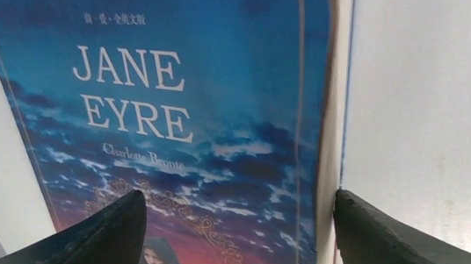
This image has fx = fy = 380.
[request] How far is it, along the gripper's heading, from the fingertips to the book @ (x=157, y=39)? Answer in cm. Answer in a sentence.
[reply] In the pointing direction, the distance still to close between the jaws and the book @ (x=157, y=39) is 3.2 centimetres.
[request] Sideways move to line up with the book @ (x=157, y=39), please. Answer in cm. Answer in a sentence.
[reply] Lining my fingers up with the book @ (x=157, y=39) takes a sideways move of 2.8 centimetres to the left.
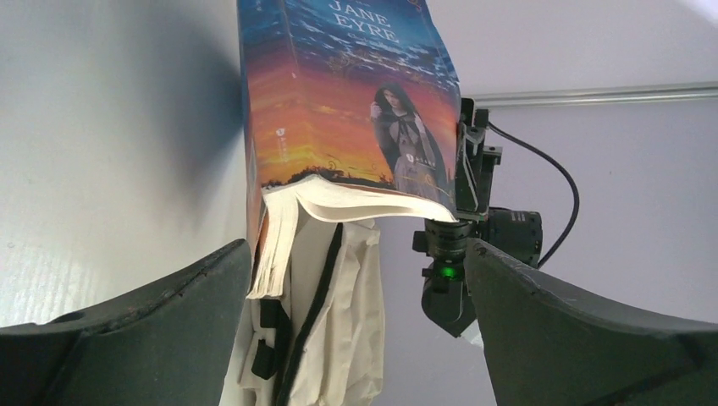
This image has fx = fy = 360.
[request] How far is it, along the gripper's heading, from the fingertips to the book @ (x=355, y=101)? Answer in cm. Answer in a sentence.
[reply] In the pointing direction, the distance still to close between the jaws and the book @ (x=355, y=101) is 8.2 centimetres.
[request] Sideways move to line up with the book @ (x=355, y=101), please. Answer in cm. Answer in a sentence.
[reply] Lining my fingers up with the book @ (x=355, y=101) takes a sideways move of 0.1 centimetres to the left.
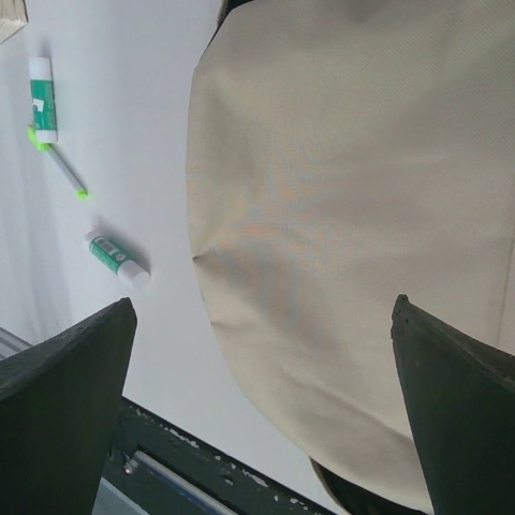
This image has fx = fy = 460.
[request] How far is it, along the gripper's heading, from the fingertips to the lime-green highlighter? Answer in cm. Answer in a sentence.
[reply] In the pointing direction, the distance still to close between the jaws and the lime-green highlighter is 30.8 centimetres.
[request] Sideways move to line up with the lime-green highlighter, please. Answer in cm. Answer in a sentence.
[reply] Lining my fingers up with the lime-green highlighter takes a sideways move of 22.5 centimetres to the left.
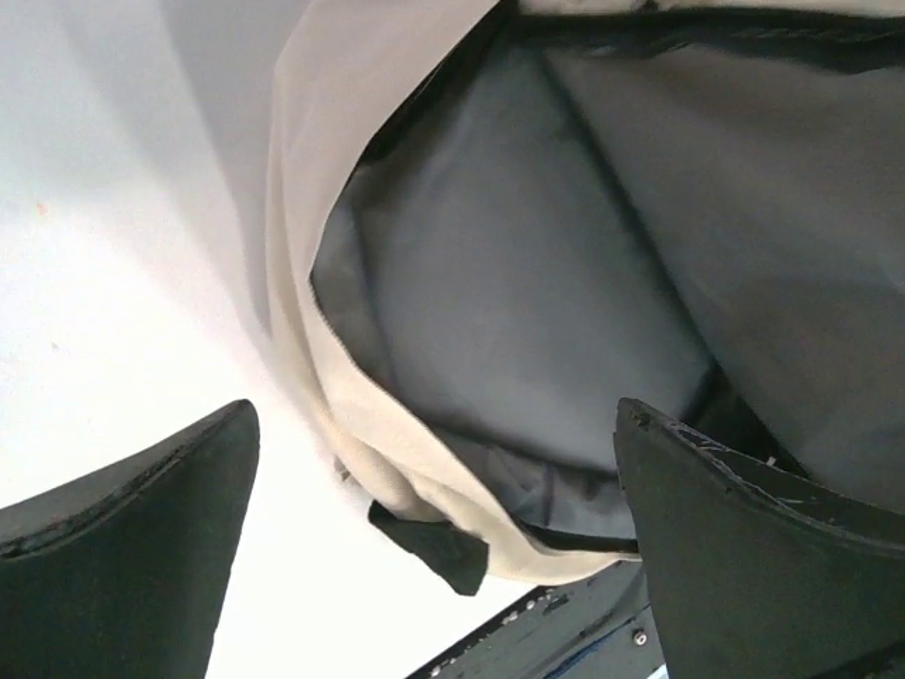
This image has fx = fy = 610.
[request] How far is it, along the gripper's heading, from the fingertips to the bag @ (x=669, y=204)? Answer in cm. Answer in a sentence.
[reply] In the pointing direction, the distance still to close between the jaws and the bag @ (x=669, y=204) is 14.6 centimetres.
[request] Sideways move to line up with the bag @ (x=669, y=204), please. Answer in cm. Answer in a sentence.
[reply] Lining my fingers up with the bag @ (x=669, y=204) takes a sideways move of 10.7 centimetres to the right.
